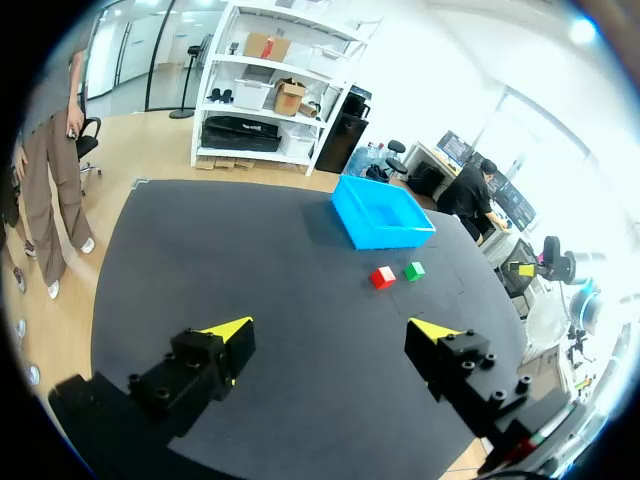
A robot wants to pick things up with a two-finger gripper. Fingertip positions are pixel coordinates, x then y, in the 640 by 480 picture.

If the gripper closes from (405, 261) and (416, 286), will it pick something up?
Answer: Yes

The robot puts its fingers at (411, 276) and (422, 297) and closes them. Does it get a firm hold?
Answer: No

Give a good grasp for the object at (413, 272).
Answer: [[398, 264], [424, 279]]

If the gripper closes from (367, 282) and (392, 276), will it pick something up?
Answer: Yes

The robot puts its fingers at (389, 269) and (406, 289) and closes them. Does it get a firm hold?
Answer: No

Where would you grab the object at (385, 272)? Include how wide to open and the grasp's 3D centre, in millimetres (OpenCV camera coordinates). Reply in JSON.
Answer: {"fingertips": [[369, 267], [392, 292]], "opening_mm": 65, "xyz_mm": [95, 65, 378]}

